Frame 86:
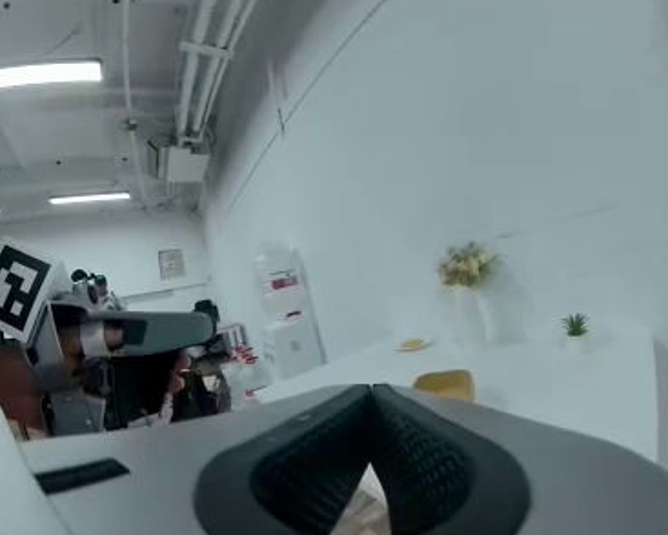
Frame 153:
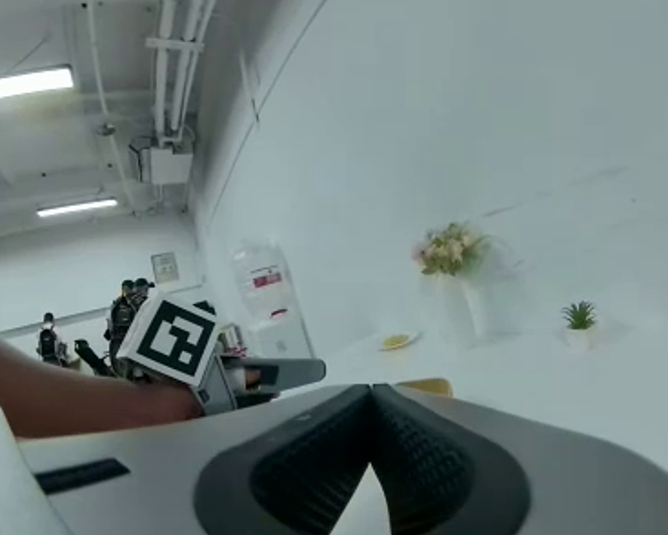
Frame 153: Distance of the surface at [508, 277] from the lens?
0.58m.
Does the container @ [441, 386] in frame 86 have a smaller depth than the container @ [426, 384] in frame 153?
No.
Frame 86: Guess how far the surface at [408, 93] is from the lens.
0.89m.
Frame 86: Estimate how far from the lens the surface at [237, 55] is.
2.30m.
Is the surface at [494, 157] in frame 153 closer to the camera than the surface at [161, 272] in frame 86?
Yes.
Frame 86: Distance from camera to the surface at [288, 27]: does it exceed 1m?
Yes.
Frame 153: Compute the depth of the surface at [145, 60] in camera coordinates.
2.17m.
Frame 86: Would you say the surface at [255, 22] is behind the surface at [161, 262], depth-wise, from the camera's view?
No.
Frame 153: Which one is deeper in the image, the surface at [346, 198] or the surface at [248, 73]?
The surface at [248, 73].
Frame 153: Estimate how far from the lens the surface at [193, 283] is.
5.16m.
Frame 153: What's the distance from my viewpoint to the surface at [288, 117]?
1.34m.
